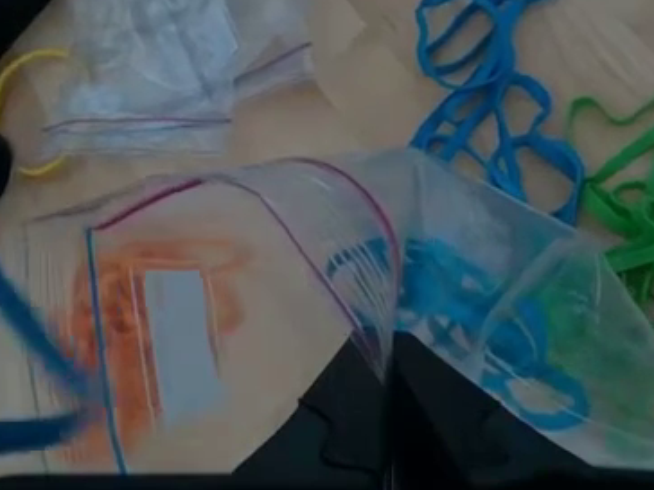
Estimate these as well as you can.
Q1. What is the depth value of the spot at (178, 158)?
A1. ~37.4 centimetres.

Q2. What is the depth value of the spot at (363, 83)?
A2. ~32.8 centimetres.

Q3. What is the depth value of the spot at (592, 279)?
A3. ~24.4 centimetres.

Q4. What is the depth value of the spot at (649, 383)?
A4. ~23.3 centimetres.

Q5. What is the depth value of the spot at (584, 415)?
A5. ~23.6 centimetres.

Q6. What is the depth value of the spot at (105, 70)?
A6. ~41.0 centimetres.

